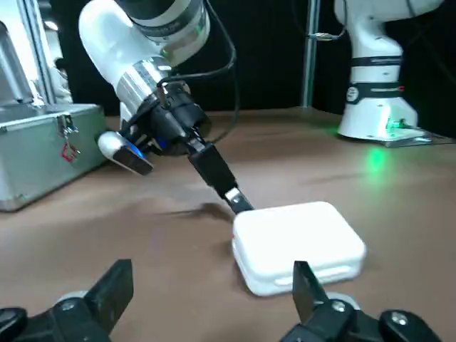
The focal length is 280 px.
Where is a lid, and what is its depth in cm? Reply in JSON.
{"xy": [311, 233], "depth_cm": 25.3}
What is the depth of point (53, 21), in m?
1.073
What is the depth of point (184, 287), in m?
0.247
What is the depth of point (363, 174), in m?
0.506
